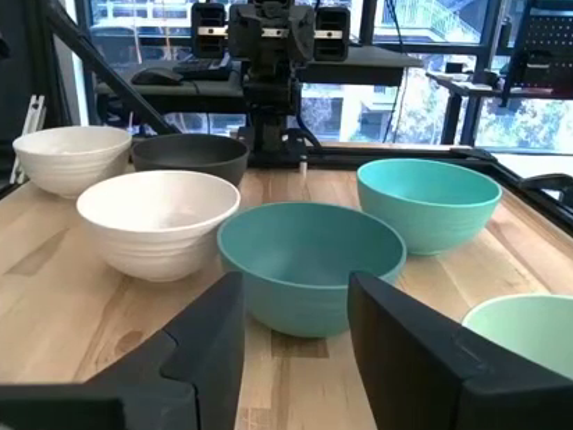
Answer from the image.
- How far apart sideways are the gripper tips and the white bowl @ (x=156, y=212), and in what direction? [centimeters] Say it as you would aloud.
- Twelve centimetres left
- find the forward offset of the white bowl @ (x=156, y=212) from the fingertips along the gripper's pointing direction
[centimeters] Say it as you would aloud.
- Thirty-seven centimetres
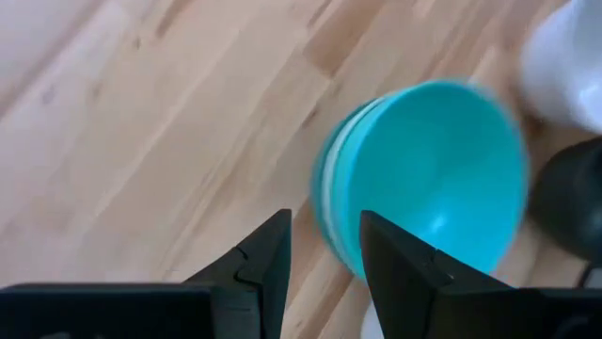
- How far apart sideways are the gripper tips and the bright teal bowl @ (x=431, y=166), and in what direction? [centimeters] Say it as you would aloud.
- Ten centimetres right
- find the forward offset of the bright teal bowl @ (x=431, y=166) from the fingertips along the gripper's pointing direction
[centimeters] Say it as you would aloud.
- Fourteen centimetres
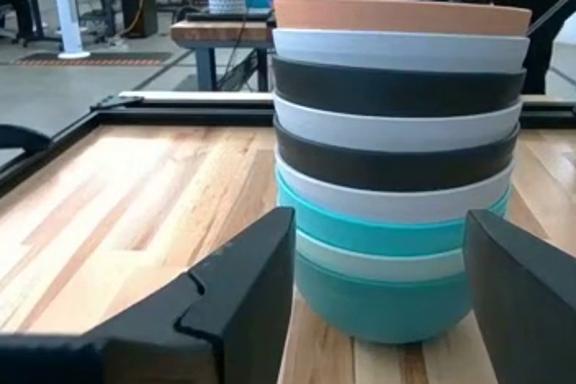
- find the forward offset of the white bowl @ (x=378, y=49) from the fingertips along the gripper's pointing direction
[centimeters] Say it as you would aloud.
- Fourteen centimetres
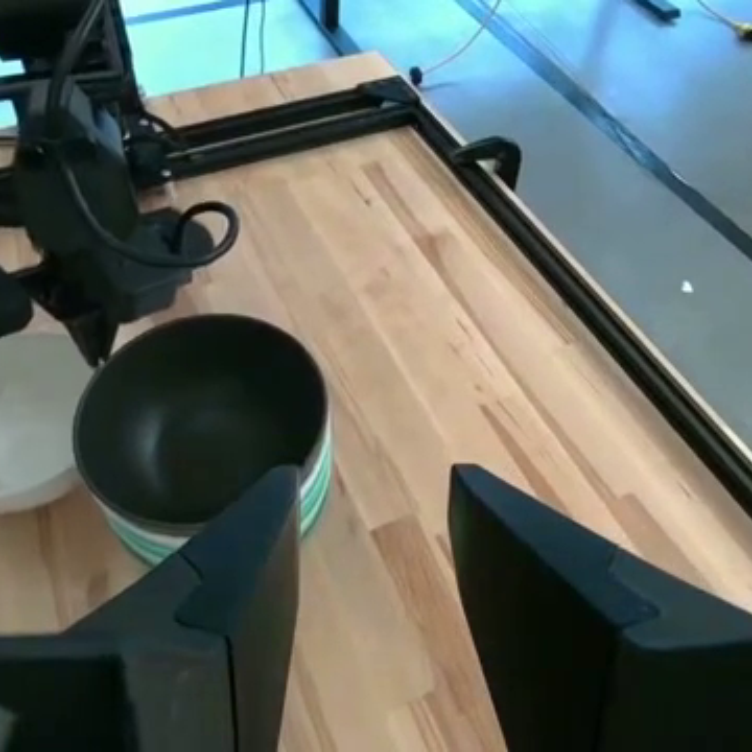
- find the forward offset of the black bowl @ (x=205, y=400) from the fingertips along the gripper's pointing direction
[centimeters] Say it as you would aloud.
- Thirty-four centimetres
